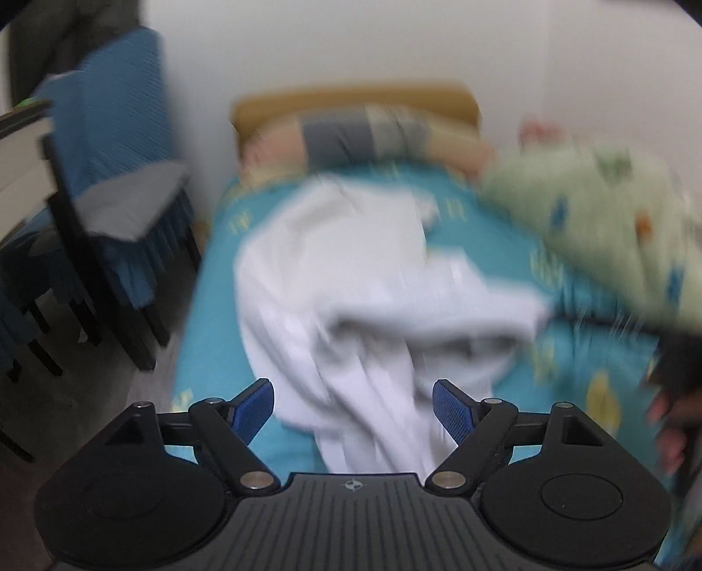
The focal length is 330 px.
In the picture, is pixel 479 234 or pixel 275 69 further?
pixel 275 69

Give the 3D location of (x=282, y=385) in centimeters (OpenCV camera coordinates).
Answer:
(-6.2, 6.9, 27.4)

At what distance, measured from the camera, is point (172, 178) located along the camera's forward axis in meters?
0.768

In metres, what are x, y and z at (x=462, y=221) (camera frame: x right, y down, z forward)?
(0.197, -0.154, 0.557)

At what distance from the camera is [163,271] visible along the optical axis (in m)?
0.819

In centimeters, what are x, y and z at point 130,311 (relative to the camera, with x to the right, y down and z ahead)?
(-59.4, 1.3, 72.0)

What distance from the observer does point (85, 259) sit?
1.761ft

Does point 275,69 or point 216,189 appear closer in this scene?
point 275,69

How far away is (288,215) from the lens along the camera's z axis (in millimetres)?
473

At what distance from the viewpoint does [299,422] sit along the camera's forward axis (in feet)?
0.858

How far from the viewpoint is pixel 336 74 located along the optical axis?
2.993 feet

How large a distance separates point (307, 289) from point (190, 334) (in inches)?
6.78

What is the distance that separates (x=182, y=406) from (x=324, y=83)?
3.525ft

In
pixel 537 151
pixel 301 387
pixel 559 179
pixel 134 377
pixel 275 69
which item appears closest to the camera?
pixel 301 387

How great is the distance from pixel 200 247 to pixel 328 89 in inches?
28.07

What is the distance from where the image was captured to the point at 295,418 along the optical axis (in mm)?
264

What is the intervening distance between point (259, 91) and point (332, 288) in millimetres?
930

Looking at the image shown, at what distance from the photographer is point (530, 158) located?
490 mm

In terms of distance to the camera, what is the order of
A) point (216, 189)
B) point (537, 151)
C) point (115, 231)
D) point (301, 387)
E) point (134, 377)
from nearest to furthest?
point (301, 387), point (537, 151), point (115, 231), point (134, 377), point (216, 189)

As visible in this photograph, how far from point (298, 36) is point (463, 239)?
918 mm

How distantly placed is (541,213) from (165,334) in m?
0.992

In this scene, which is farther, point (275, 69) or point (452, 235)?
point (275, 69)

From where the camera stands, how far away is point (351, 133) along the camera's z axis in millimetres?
687
